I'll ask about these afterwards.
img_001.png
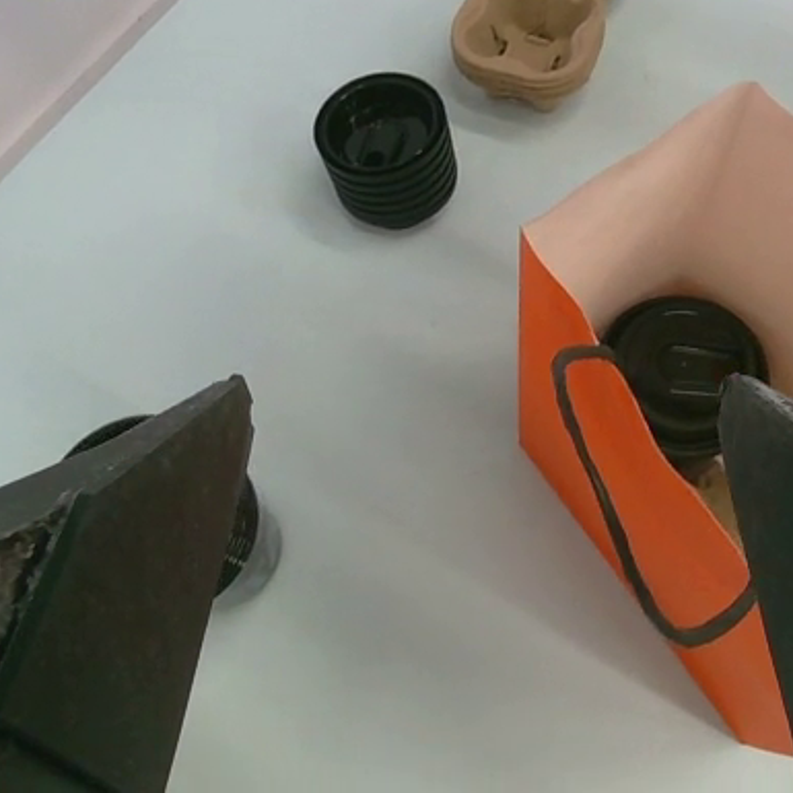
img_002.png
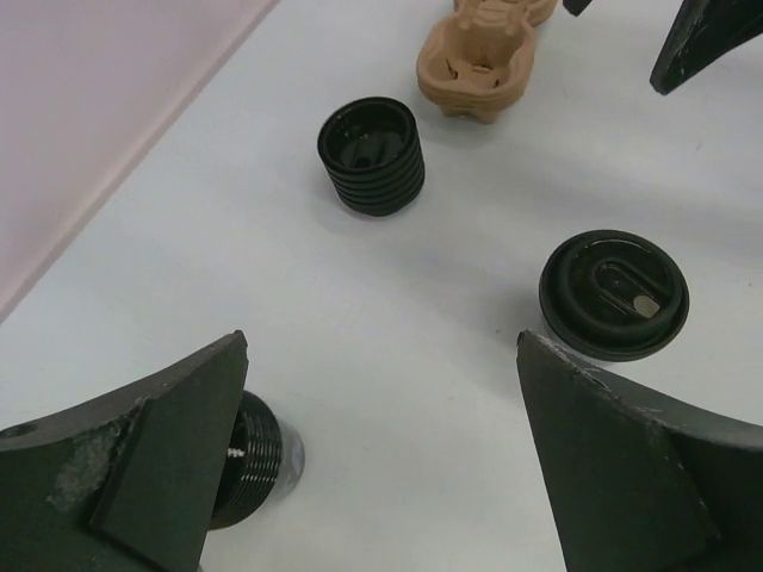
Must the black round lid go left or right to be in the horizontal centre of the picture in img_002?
left

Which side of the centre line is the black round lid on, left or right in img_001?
right

